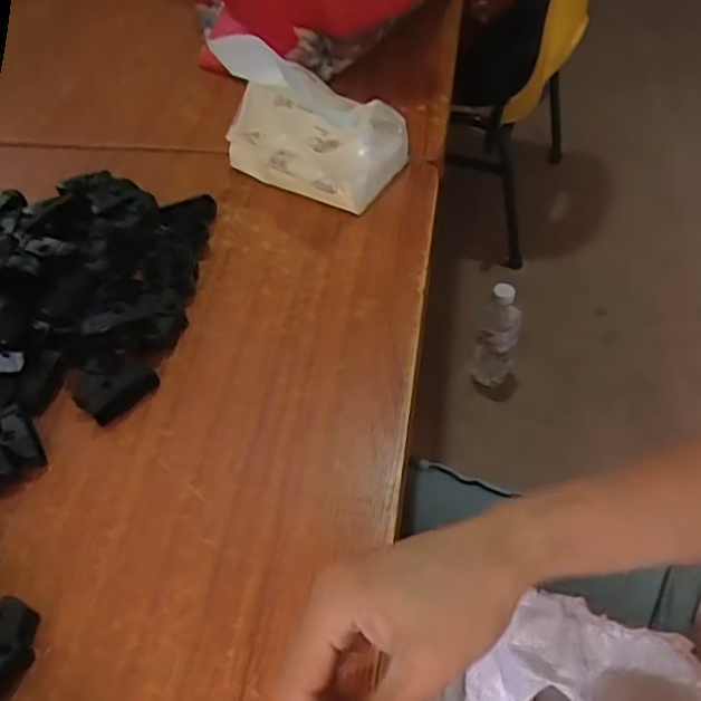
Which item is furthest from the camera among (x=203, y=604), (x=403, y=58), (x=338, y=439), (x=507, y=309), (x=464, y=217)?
(x=464, y=217)

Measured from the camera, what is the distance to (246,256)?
0.501 m

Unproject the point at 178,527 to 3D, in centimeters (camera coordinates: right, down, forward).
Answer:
(-9.8, 10.1, 37.0)

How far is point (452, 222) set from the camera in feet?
4.003

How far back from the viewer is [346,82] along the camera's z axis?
647 millimetres

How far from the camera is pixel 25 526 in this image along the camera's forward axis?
14.82 inches

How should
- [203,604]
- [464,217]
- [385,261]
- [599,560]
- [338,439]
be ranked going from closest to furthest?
[599,560] < [203,604] < [338,439] < [385,261] < [464,217]

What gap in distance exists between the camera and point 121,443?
0.404 meters

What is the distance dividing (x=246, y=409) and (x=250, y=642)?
0.142m

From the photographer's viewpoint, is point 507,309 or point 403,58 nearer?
point 403,58

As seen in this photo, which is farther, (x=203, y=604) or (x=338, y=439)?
(x=338, y=439)

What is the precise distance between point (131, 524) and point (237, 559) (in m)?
0.067

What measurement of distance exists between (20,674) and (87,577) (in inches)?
2.09

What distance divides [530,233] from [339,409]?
1.089 m

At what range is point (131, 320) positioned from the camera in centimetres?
43.1

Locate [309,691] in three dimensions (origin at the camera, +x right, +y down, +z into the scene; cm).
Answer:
(-1.5, 12.6, 23.9)

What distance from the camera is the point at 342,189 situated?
0.504 m

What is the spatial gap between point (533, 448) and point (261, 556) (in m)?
0.748

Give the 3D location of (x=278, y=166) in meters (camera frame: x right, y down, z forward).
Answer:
(-0.058, -0.147, 0.520)

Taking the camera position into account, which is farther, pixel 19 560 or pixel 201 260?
pixel 201 260

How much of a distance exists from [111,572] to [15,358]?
16.0cm

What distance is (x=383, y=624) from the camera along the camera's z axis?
9.53 inches

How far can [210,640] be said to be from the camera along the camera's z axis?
13.03 inches
